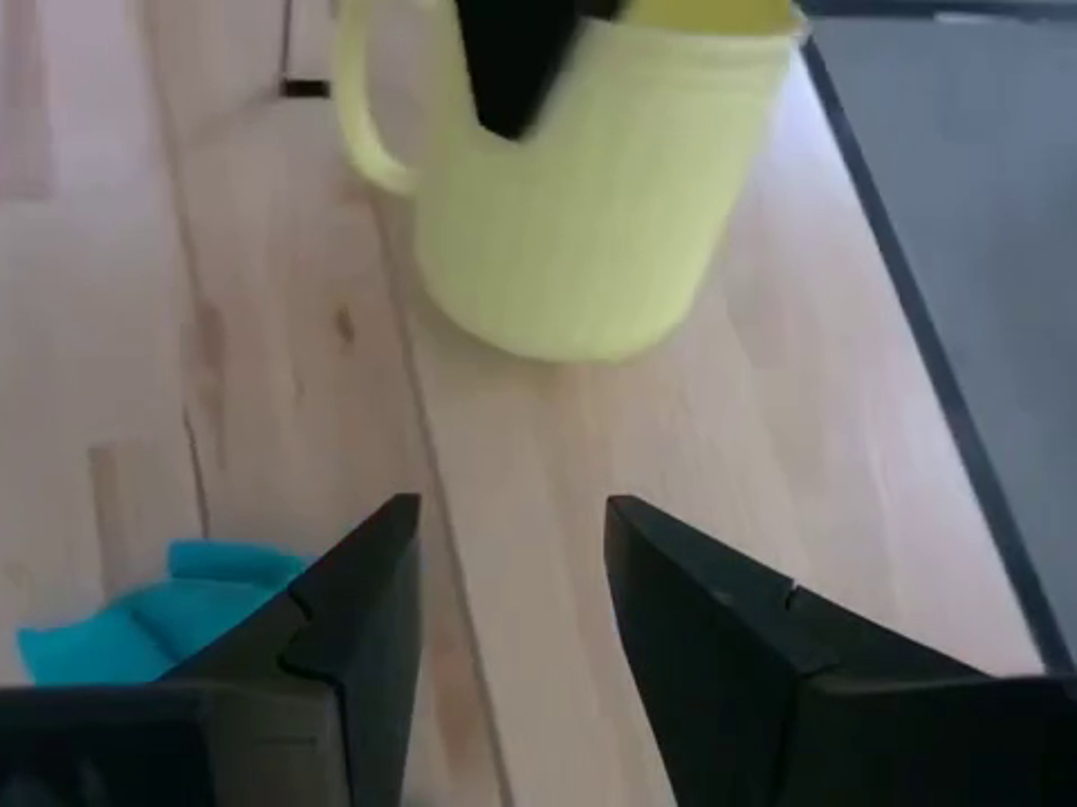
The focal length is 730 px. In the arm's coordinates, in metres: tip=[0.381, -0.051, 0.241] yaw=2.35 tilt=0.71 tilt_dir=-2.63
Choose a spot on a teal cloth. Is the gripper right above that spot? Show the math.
Teal cloth: at (164, 619)
Where the gripper would land: (361, 605)
Offset right in the image ≈ -0.082 m
Offset up in the image ≈ -0.009 m
Image right, in the arm's axes = (cos(yaw), sin(yaw)) = (cos(2.35), sin(2.35)) = (-0.703, 0.711)
Image up, in the arm's axes = (-sin(yaw), cos(yaw)) = (-0.711, -0.703)
Move = offset right × image right + offset up × image up = -0.082 × (-0.703, 0.711) + (-0.009) × (-0.711, -0.703) = (0.064, -0.052) m
New position = tip + move = (0.381, -0.051) + (0.064, -0.052) = (0.445, -0.103) m
Distance to move = √(0.064² + (-0.052)²) = 0.082 m
Lined up (within 0.02 m)? 0.082 ≥ 0.02, so no
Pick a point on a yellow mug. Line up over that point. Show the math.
Yellow mug: at (573, 214)
Where the gripper would land: (361, 605)
Offset right in the image ≈ 0.021 m
Offset up in the image ≈ 0.074 m
Image right, in the arm's axes = (cos(yaw), sin(yaw)) = (cos(2.35), sin(2.35)) = (-0.703, 0.711)
Image up, in the arm's axes = (-sin(yaw), cos(yaw)) = (-0.711, -0.703)
Move = offset right × image right + offset up × image up = 0.021 × (-0.703, 0.711) + 0.074 × (-0.711, -0.703) = (-0.067, -0.037) m
New position = tip + move = (0.381, -0.051) + (-0.067, -0.037) = (0.314, -0.088) m
Distance to move = √((-0.067)² + (-0.037)²) = 0.077 m
Lined up before moving (within 0.02 m)? 0.077 ≥ 0.02, so no
